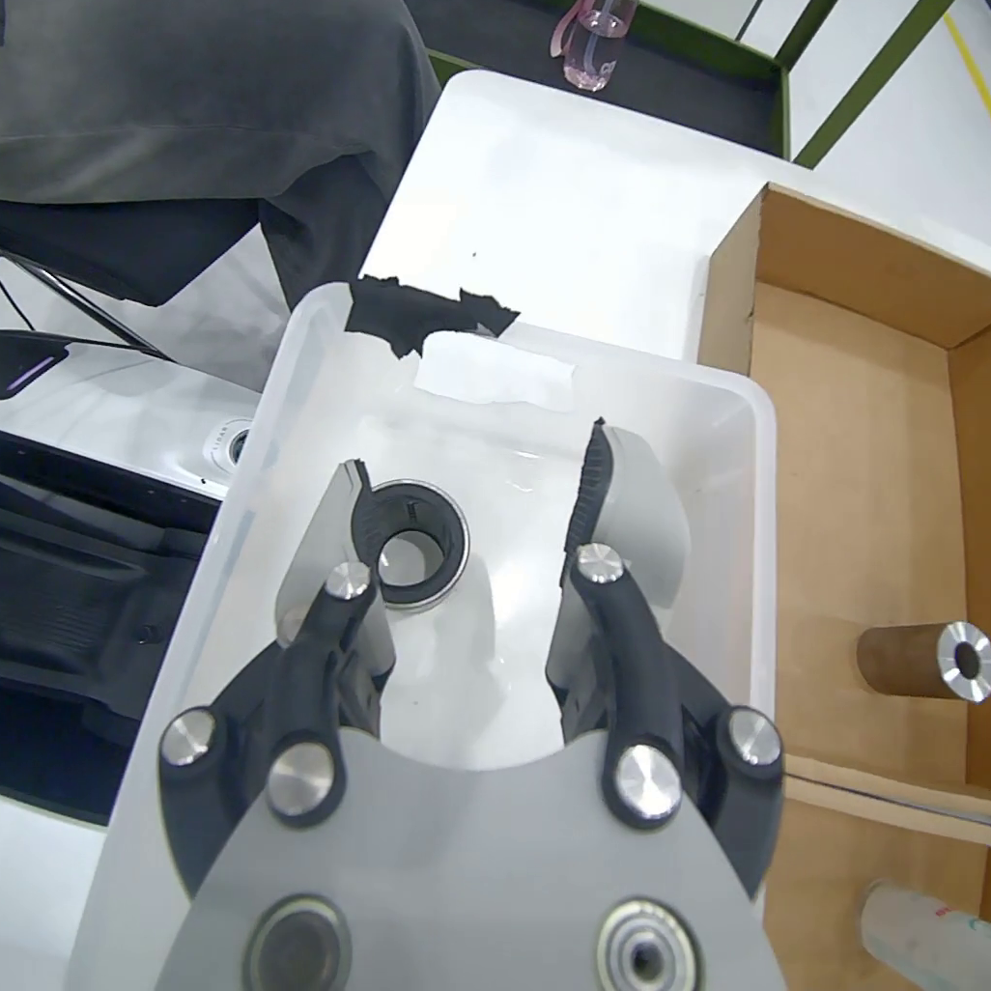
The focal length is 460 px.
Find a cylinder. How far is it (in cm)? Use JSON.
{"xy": [929, 660], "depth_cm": 21.2}
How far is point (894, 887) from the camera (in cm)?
21.3
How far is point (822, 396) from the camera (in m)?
0.31
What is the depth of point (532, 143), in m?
0.36
